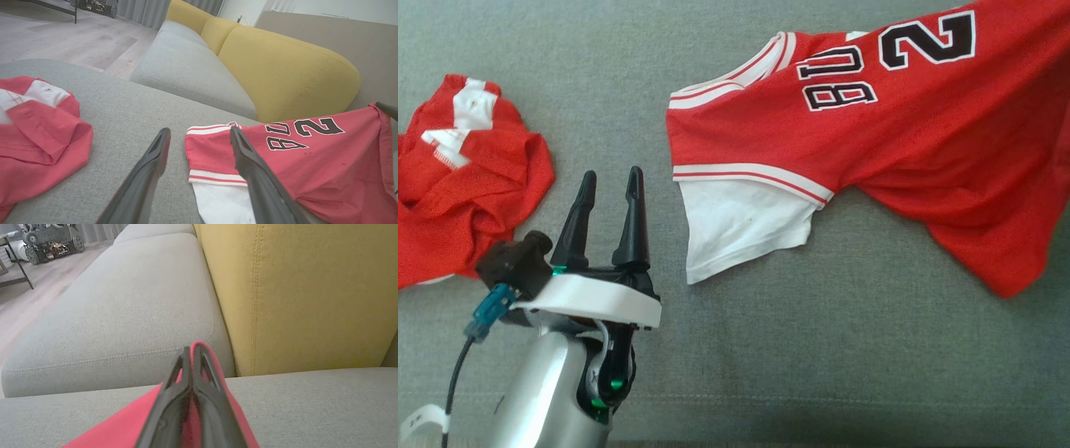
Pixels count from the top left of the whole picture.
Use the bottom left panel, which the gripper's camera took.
i need the depth for the long grey sofa seat at (124, 302)
A. 63.2 centimetres
B. 101.3 centimetres
C. 162.3 centimetres
A
From the camera's point of view, how much farther is the point at (192, 287) than the point at (355, 371)?
A. 33.9 centimetres
B. 68.8 centimetres
A
Give me the depth of the point at (59, 334).
A. 111.2 centimetres
B. 27.6 centimetres
C. 55.4 centimetres
C
From the viewpoint of this shot, is the point at (375, 405) under 20 centimetres away?
A. Yes
B. No
B
Is the point at (294, 446) nearer than 20 centimetres to the camera or not?
A. No
B. Yes
A
What's the distance from my viewpoint to the point at (331, 281)?
A. 36.4 centimetres
B. 74.9 centimetres
A
